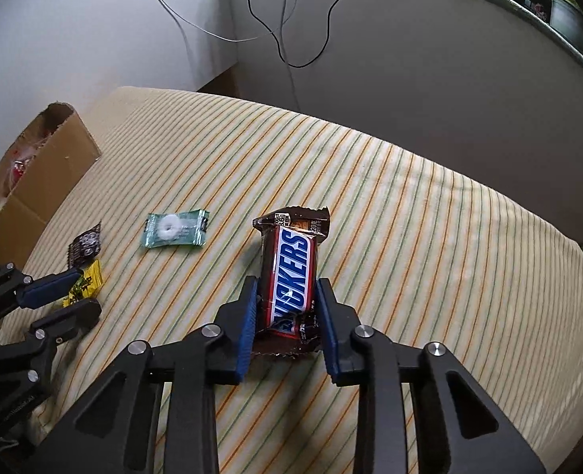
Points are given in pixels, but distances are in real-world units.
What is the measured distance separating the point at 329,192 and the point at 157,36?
45.8cm

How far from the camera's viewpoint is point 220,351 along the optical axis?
73 mm

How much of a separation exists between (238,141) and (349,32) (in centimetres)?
38.9

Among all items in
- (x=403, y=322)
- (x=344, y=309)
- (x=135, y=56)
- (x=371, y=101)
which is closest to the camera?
(x=344, y=309)

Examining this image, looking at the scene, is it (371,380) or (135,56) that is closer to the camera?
(371,380)

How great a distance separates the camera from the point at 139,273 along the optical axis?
137 mm

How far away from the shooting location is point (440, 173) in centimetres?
16.5

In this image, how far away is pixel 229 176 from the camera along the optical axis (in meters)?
0.169

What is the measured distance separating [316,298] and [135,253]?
12.3 cm

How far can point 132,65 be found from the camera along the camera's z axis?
0.286 meters

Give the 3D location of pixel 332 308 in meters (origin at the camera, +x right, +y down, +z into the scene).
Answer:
(0.017, 0.029, 0.096)

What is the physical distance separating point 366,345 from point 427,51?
49.3cm

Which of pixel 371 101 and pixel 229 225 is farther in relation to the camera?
pixel 371 101

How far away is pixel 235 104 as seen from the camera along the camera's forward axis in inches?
8.29

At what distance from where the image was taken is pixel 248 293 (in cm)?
10.3

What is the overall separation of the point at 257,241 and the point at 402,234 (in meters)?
0.091

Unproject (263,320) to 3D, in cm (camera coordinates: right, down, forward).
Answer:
(-1.2, 3.7, 10.4)

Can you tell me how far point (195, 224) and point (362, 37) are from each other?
1.533ft

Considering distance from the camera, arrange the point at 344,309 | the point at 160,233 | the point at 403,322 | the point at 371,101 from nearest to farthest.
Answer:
the point at 344,309 < the point at 403,322 < the point at 160,233 < the point at 371,101

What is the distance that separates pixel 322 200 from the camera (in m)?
0.158

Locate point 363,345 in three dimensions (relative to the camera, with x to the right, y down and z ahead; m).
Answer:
(0.024, 0.037, 0.074)

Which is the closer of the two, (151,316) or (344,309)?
(344,309)

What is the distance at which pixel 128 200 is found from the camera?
164 mm
